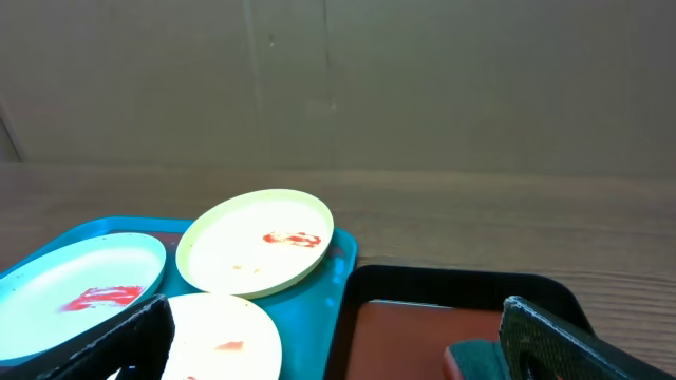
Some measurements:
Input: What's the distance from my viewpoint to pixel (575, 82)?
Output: 50.4 cm.
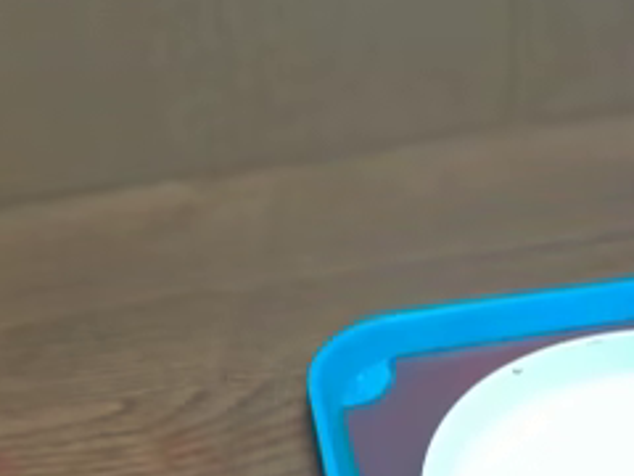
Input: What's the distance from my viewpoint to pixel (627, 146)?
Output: 57.4 cm.
